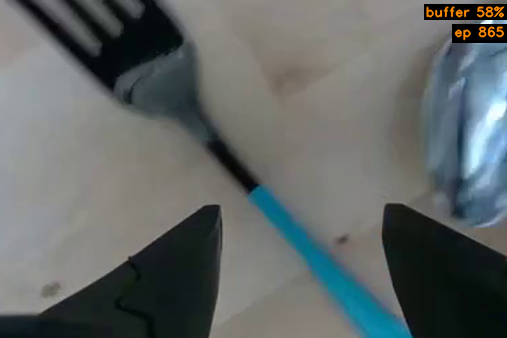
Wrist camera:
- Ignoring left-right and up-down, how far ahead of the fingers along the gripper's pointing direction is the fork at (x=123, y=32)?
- 1.6 cm
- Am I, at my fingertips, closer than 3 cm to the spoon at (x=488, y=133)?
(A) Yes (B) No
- (B)
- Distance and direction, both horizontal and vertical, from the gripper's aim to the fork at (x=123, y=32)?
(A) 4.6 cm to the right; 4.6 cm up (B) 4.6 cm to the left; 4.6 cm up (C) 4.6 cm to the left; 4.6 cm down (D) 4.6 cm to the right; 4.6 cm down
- (B)
